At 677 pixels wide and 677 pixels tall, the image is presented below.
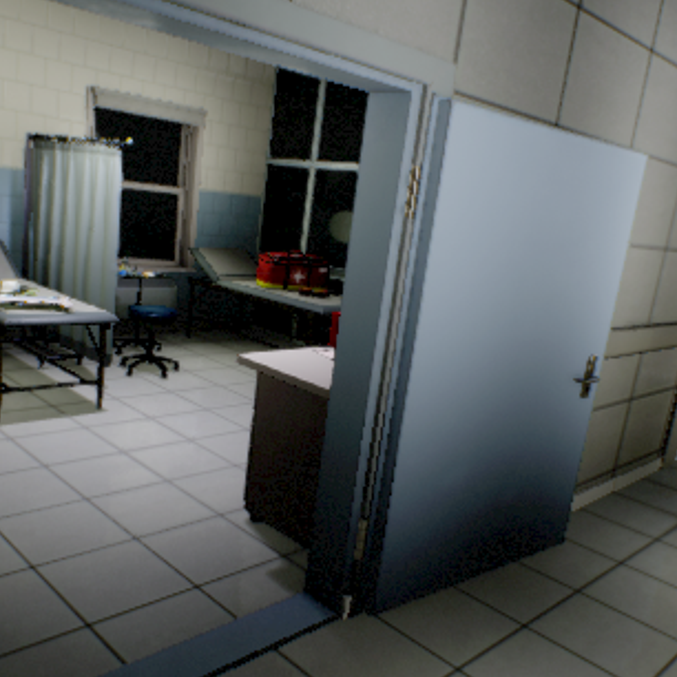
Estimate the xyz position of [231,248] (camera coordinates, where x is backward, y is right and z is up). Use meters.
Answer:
(-8.04, -1.23, 1.00)

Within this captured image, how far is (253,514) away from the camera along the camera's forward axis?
11.8 ft

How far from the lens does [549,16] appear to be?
9.87 feet

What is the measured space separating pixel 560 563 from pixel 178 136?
6.00 meters

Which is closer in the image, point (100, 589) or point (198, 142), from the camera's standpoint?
point (100, 589)

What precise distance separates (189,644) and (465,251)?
1798mm

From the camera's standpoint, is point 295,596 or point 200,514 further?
point 200,514

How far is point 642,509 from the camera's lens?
4552mm

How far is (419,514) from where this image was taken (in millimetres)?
2934

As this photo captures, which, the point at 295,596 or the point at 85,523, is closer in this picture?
the point at 295,596

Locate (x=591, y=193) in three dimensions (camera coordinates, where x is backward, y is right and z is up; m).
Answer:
(-3.22, 1.12, 0.63)

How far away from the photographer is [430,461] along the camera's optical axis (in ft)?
9.52

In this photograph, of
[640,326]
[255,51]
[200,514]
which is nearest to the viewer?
[255,51]

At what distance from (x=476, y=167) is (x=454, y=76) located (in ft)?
1.08

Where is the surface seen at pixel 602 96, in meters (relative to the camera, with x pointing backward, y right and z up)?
(-3.49, 1.25, 1.15)

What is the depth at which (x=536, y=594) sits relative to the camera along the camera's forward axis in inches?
131

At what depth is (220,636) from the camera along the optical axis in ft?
8.58

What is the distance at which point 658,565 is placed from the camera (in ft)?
12.5

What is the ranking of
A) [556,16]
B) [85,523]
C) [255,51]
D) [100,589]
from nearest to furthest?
[255,51], [100,589], [556,16], [85,523]

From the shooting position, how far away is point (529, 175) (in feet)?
9.51

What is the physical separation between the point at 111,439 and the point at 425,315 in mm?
2678

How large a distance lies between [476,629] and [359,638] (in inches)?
20.8

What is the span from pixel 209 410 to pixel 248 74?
438cm
